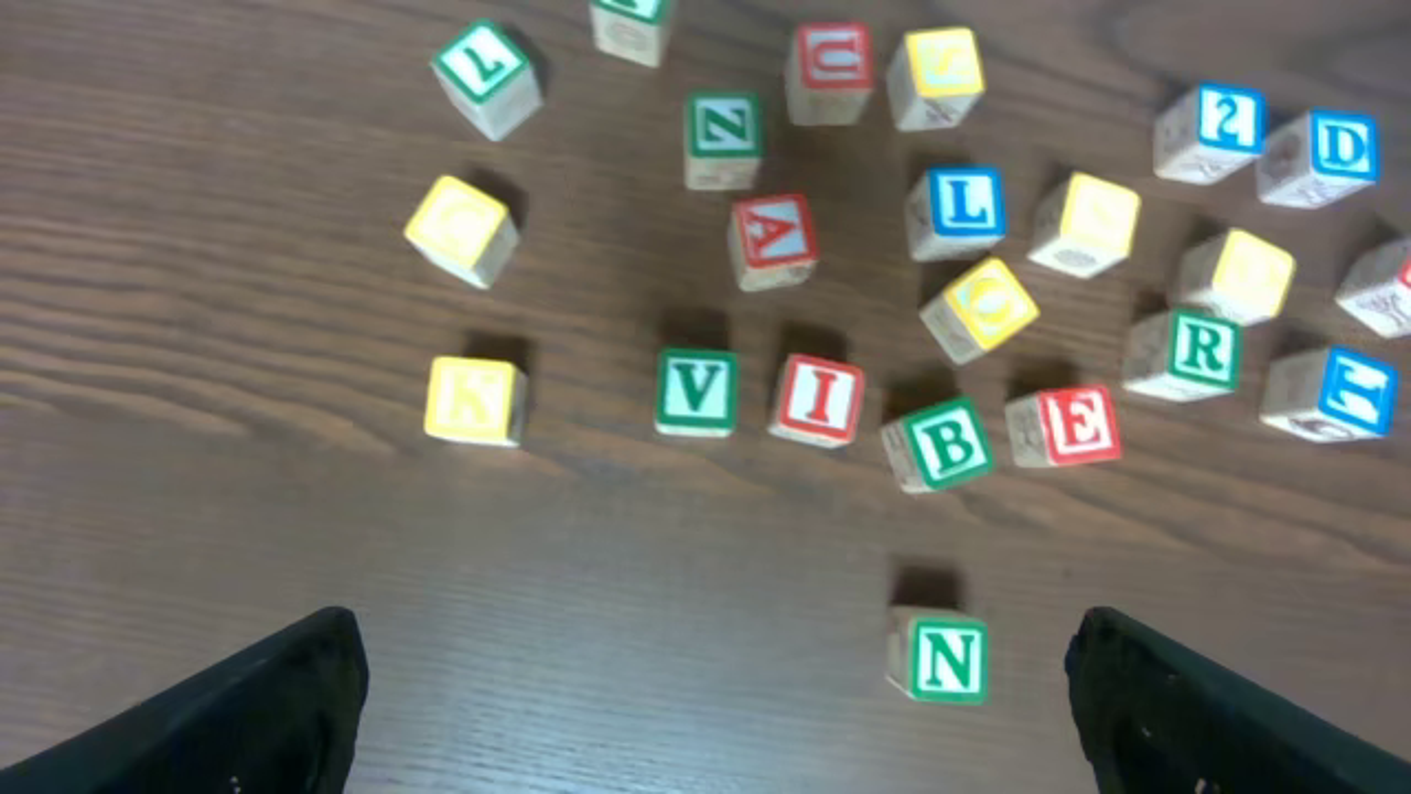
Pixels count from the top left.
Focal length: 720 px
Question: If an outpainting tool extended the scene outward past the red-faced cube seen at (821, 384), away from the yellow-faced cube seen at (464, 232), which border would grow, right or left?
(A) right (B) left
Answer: (A) right

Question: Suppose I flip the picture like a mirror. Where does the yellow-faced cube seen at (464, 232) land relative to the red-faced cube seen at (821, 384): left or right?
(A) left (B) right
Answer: (B) right

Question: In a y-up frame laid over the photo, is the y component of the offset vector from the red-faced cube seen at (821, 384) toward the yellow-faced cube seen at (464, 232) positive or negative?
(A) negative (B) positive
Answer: (B) positive

